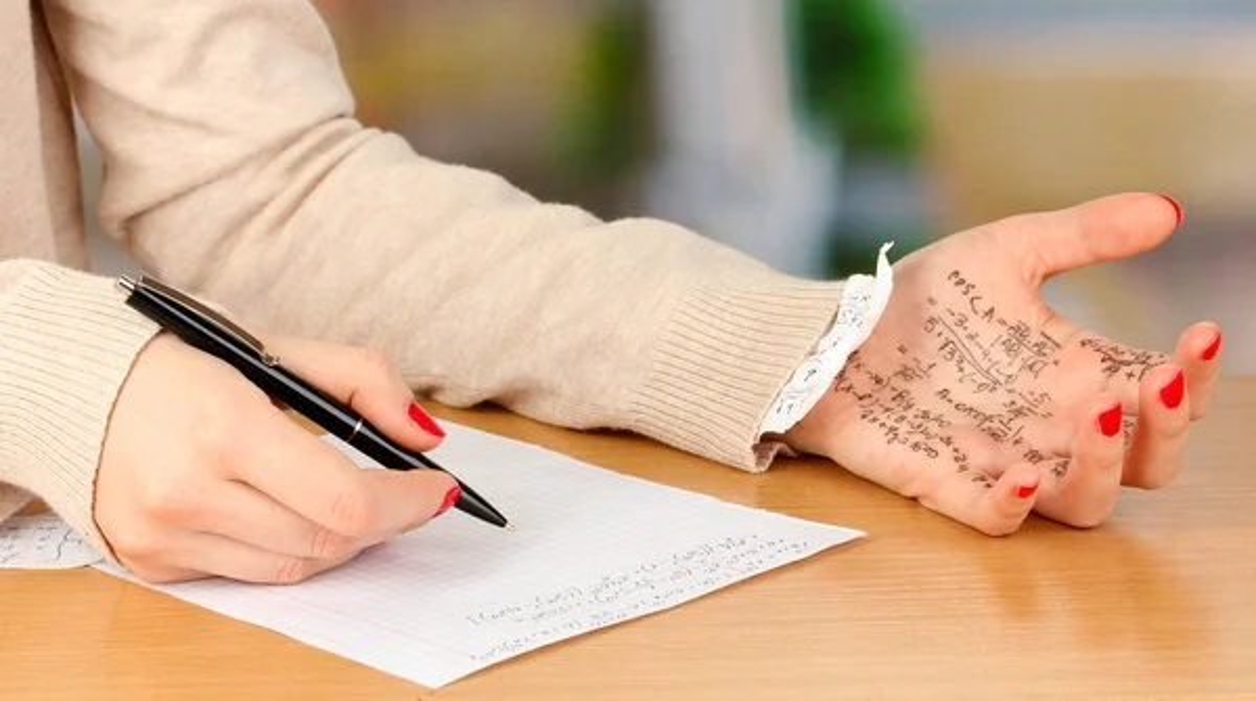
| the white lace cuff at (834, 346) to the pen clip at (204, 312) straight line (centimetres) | 21 |
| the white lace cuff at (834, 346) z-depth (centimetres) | 88 |
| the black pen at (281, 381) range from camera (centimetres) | 78 |
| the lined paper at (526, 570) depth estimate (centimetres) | 78 |
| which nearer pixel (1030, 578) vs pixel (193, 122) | pixel (1030, 578) |
